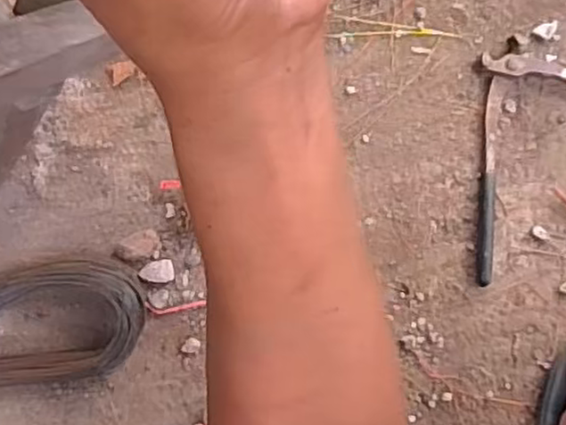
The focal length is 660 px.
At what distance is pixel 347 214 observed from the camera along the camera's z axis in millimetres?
248

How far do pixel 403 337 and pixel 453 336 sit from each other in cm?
4.5

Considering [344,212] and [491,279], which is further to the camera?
[491,279]

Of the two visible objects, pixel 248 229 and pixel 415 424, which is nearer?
pixel 248 229

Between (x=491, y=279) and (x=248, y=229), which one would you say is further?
(x=491, y=279)

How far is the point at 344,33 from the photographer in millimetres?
638

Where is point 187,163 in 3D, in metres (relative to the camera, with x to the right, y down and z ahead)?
(-0.032, -0.016, 0.216)

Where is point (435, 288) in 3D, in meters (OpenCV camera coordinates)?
(0.137, 0.071, 0.638)

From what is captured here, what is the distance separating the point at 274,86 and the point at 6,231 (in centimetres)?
49.5

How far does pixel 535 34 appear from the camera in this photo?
0.65 metres

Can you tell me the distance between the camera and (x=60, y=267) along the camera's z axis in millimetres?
587

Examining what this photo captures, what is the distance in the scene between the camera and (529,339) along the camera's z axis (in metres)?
0.64

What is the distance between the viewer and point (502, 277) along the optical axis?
64.2 cm

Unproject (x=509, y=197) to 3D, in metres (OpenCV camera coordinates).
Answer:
(0.203, -0.013, 0.643)

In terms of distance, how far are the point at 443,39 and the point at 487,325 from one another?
0.27 m

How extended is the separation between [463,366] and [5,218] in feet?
1.49

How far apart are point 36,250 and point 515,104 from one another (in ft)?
1.53

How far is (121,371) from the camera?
2.037 feet

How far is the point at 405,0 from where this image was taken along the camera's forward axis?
0.64 metres

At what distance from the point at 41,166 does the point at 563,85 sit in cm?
48.8

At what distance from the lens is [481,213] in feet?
2.07
